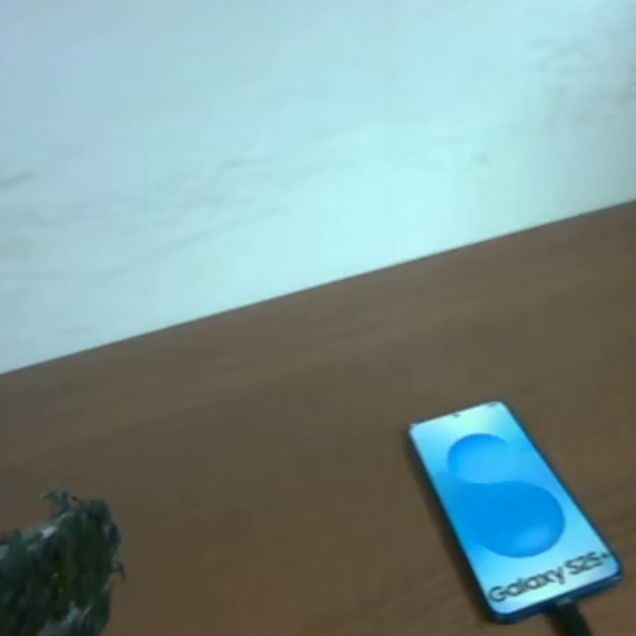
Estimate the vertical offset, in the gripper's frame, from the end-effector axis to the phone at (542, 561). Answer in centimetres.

Down: 18.1 cm

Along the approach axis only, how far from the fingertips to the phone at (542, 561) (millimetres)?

About 165 mm

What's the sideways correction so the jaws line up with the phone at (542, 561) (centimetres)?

Right: 7.6 cm

